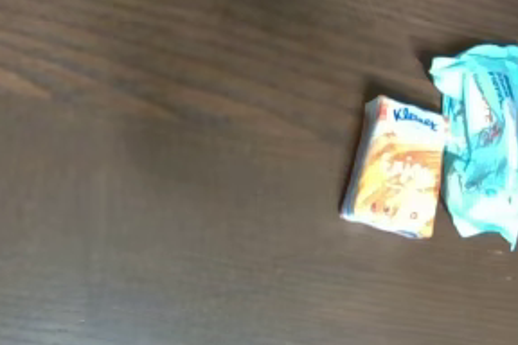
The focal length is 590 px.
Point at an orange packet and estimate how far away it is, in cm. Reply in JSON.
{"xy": [394, 184], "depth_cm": 33.3}
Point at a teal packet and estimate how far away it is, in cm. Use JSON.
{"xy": [482, 78], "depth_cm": 33.8}
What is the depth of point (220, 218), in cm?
35.1
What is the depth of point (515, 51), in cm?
36.3
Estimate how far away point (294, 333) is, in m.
0.354
